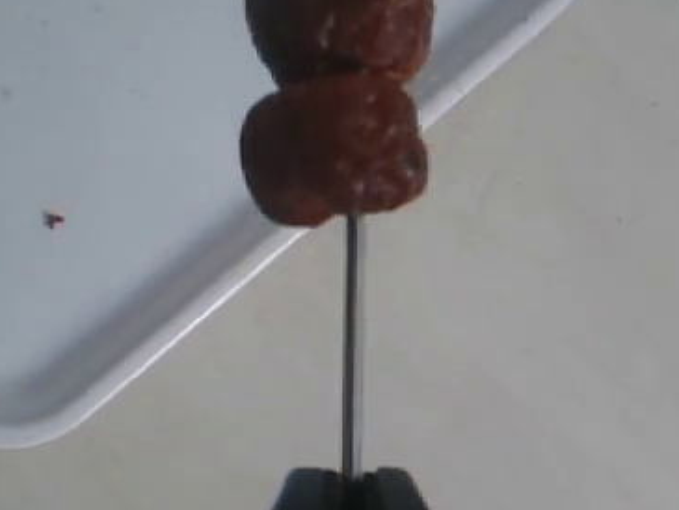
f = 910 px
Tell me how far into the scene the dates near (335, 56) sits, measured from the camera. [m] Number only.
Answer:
0.106
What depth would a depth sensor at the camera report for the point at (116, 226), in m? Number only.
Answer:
0.282
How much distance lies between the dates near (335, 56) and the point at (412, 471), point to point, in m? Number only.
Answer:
0.201
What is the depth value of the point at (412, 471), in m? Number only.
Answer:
0.285
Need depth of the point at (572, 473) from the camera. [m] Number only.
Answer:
0.293
